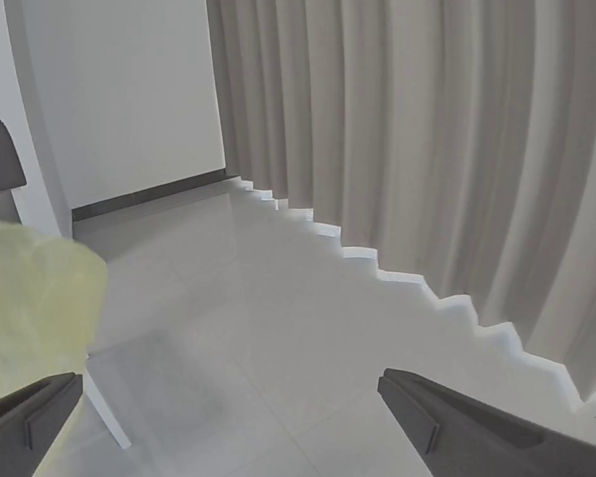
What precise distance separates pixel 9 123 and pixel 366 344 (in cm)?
146.1

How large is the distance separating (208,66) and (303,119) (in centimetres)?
93.0

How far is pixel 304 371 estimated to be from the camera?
90.6 centimetres

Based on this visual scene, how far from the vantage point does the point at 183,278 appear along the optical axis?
1285 mm

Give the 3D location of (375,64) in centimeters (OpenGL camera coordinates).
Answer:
(29.6, 60.7, -107.3)

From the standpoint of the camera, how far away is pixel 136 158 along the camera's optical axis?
184.7cm

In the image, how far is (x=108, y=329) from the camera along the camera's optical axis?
99.8 cm

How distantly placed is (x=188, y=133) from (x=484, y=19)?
1792mm

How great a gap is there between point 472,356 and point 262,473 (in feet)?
2.250

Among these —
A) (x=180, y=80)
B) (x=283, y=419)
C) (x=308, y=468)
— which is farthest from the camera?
(x=180, y=80)

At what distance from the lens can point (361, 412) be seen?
79.3cm

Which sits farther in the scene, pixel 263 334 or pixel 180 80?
pixel 180 80

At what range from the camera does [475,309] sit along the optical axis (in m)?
1.053

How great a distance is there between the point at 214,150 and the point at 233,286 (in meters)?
1.268

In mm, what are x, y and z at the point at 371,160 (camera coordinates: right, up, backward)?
(288, 295, -1247)

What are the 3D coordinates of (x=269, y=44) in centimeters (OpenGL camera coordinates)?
(-10.6, 94.5, -143.0)

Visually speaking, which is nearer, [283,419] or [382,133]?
[283,419]

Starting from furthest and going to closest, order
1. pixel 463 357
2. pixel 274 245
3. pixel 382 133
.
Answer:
pixel 274 245 → pixel 382 133 → pixel 463 357

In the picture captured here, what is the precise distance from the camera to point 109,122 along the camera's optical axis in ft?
5.439

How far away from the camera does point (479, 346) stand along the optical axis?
963 millimetres

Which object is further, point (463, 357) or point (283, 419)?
point (463, 357)

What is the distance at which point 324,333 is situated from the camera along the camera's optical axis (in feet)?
3.401

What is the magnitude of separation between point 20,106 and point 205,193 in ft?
4.431
